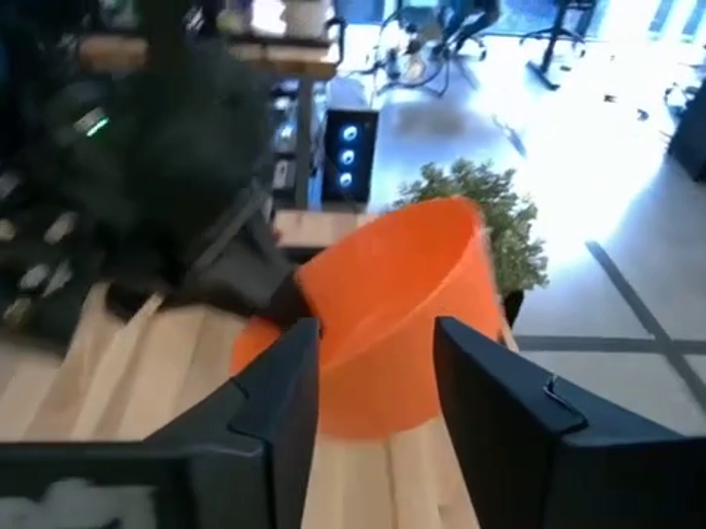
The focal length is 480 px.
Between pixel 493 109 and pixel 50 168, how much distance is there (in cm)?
386.5

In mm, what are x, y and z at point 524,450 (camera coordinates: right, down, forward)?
(24, 26, 67)

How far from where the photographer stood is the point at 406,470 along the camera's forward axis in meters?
0.460

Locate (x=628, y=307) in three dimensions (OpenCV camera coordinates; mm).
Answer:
(1125, 177, 1966)

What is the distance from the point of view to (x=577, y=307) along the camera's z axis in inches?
76.33

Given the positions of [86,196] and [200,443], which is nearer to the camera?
[200,443]

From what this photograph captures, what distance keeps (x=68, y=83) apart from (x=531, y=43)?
4.849 meters

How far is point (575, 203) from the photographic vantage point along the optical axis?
2.620 metres

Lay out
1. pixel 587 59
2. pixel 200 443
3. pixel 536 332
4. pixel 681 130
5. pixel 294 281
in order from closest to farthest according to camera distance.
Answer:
pixel 200 443, pixel 294 281, pixel 536 332, pixel 681 130, pixel 587 59

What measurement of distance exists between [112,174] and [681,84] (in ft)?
15.825

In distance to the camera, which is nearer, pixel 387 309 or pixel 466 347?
pixel 466 347

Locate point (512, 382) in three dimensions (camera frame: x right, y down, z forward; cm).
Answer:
(2.4, 1.8, 7.3)

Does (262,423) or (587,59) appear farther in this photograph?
(587,59)

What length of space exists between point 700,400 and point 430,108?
2.630 m

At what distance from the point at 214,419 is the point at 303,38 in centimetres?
173.0

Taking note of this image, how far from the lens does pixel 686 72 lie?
155.82 inches

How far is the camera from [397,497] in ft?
1.443

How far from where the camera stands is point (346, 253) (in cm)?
25.5

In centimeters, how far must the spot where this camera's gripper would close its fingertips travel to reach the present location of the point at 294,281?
13.3

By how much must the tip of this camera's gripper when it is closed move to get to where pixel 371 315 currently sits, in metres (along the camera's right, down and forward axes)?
(0.001, 0.008, 0.141)

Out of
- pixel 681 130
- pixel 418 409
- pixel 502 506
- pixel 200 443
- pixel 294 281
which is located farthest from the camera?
pixel 681 130

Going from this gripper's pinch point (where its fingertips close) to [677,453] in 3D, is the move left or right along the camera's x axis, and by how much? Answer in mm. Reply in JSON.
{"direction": "right", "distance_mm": 20}

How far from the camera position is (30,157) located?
0.182m

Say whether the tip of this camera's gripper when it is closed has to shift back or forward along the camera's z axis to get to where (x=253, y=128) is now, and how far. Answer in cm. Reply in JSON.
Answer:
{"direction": "forward", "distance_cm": 5.0}

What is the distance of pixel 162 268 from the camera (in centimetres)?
21.0

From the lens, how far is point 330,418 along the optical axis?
0.555 ft

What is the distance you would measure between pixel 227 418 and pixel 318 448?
1.445 ft
